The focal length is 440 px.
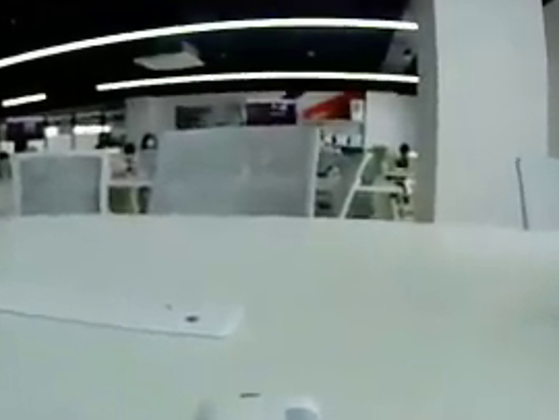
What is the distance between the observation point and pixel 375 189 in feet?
7.497

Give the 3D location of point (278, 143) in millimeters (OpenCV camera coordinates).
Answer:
(-3, -169, 1108)

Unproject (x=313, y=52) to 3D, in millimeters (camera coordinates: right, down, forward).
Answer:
(360, -1679, 4451)

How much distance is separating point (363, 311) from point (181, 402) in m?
0.182

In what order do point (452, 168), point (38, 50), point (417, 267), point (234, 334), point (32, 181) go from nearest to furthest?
point (234, 334) → point (417, 267) → point (32, 181) → point (452, 168) → point (38, 50)

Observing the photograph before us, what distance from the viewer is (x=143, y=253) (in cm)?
53.6

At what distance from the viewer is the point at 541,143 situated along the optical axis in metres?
2.254

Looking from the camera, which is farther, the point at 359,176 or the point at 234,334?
the point at 359,176

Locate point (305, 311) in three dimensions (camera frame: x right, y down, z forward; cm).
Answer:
(2.0, 7.8, 33.4)

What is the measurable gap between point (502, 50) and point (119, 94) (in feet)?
13.137

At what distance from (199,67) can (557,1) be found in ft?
12.044

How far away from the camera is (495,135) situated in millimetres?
2308

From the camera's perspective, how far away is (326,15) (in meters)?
4.148

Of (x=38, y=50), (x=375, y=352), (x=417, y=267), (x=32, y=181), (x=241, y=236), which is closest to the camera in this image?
(x=375, y=352)

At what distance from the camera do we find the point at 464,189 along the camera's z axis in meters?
2.386

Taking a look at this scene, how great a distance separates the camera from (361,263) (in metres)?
0.498

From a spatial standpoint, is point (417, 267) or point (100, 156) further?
point (100, 156)

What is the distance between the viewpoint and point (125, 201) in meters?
2.663

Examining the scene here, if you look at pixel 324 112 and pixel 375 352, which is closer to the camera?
pixel 375 352

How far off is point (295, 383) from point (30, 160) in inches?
71.84

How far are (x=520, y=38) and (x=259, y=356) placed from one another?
265.9 cm

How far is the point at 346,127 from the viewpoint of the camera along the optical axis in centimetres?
449.6

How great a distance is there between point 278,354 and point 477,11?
8.564 feet
